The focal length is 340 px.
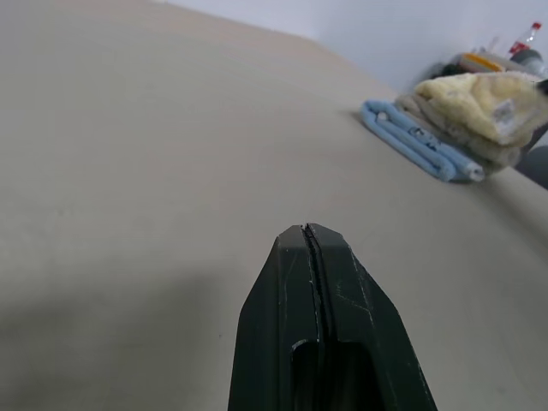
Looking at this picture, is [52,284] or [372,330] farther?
[52,284]

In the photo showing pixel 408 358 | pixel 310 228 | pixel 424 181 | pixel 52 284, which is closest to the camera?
pixel 408 358

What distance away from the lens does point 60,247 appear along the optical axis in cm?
14.1

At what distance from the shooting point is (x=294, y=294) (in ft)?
0.212

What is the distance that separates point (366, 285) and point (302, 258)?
0.047ft

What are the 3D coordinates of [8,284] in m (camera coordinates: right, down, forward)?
(-0.096, 0.028, 0.121)

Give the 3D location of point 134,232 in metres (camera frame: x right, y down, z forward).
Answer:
(-0.067, 0.012, 0.161)

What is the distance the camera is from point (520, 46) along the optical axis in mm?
1187

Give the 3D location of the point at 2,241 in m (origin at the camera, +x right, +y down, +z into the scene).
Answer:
(-0.110, 0.013, 0.135)

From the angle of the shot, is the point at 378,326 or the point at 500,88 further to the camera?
the point at 500,88

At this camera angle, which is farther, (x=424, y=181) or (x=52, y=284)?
(x=424, y=181)

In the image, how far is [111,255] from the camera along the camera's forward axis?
0.147m

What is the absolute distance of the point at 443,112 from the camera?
432 mm

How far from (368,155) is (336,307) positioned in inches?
13.30

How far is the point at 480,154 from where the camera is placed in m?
0.414

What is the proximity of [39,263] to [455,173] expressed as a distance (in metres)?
0.405

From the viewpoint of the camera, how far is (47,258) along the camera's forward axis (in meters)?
0.135

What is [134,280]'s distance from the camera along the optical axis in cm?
14.0

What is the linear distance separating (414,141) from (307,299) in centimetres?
40.3

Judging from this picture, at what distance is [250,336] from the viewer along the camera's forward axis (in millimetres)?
60

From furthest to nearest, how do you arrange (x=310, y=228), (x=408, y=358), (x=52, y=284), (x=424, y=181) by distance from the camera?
(x=424, y=181)
(x=52, y=284)
(x=310, y=228)
(x=408, y=358)

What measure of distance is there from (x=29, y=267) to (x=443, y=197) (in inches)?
14.14

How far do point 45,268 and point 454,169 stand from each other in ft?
1.313
